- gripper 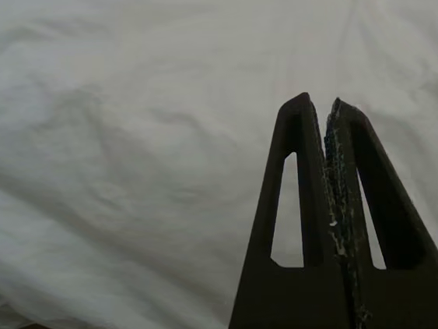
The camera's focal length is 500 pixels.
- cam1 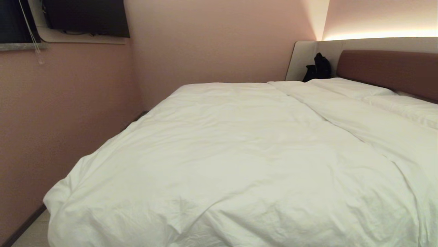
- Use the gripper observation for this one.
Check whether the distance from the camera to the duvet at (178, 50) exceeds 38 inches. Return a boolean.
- False
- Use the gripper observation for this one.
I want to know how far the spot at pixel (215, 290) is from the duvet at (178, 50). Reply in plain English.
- I get 8.9 inches.
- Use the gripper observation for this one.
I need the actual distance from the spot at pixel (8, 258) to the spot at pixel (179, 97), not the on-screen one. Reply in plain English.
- That's roughly 8.3 inches.
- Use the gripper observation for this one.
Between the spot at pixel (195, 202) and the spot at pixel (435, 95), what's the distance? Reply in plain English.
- Somewhere around 9.0 inches.
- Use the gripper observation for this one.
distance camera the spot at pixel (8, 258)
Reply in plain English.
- Looks like 19.0 inches.
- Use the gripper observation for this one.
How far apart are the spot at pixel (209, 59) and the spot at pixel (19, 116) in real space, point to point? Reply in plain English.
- Estimated: 6.6 inches.
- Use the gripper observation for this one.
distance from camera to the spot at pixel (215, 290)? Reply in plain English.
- That's 19.2 inches.
